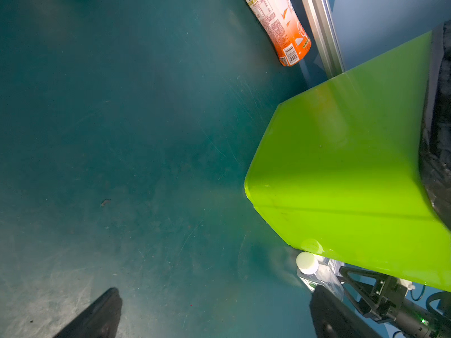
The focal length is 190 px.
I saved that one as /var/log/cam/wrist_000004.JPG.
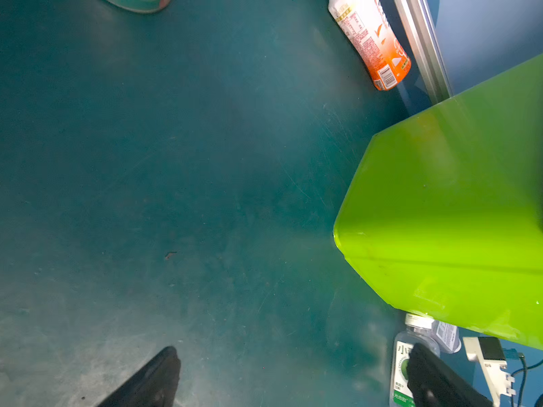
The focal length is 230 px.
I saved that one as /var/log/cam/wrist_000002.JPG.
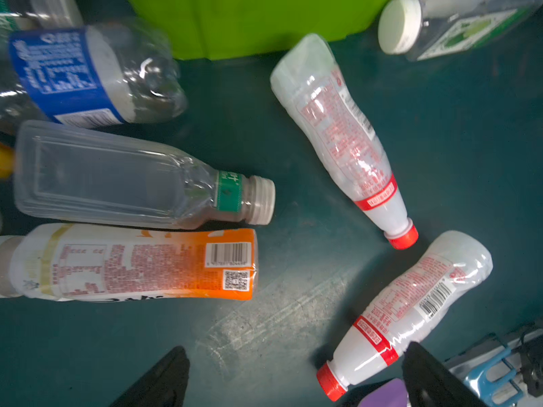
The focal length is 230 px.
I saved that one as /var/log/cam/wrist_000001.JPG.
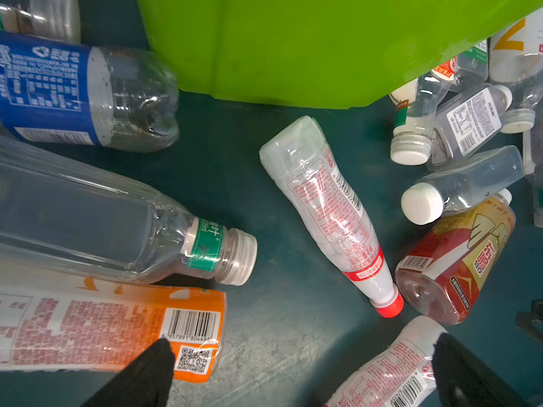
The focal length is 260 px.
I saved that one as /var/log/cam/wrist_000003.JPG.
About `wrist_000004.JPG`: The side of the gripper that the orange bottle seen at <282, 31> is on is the right.
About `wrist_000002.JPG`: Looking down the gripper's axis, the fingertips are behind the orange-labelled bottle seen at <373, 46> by 36.3 cm.
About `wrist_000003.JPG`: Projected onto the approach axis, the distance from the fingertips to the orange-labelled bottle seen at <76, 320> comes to 3.6 cm.
